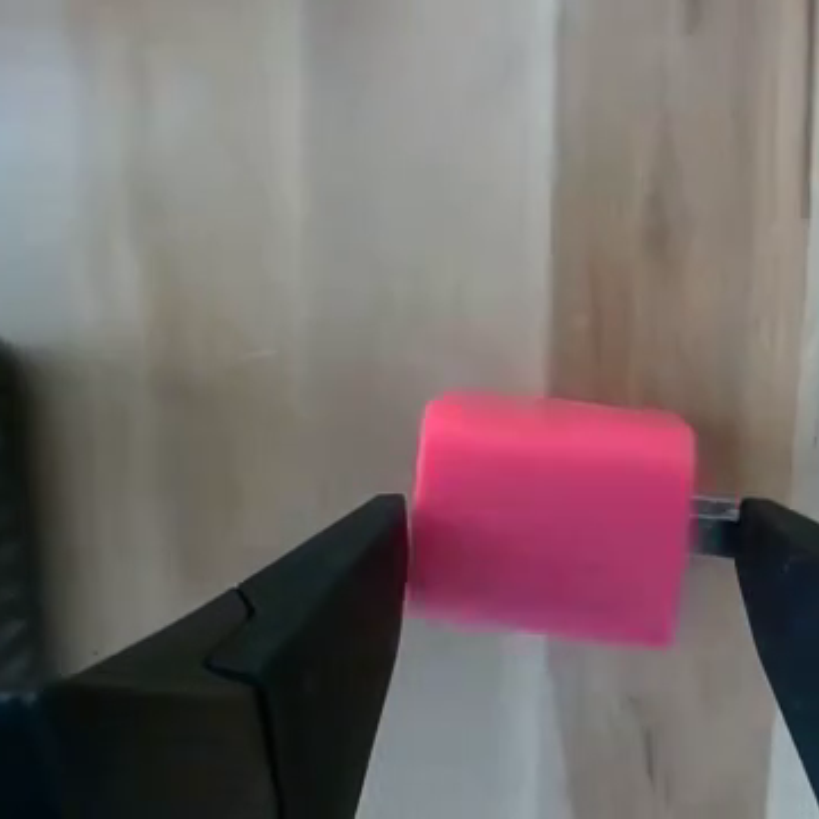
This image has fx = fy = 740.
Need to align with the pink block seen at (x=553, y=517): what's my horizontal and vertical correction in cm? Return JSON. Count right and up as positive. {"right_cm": -0.3, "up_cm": 0.8}
